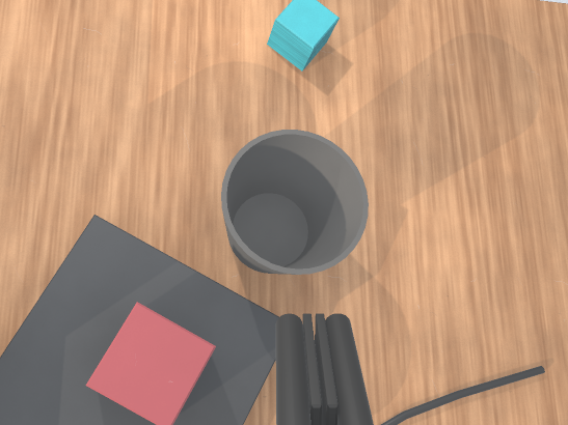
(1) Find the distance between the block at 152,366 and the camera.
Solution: About 0.277 m.
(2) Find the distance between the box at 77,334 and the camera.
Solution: About 0.316 m.
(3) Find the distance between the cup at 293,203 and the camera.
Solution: About 0.383 m.
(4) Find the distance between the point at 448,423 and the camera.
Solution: About 0.371 m.
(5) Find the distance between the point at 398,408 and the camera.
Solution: About 0.366 m.
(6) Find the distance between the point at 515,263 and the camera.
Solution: About 0.412 m.
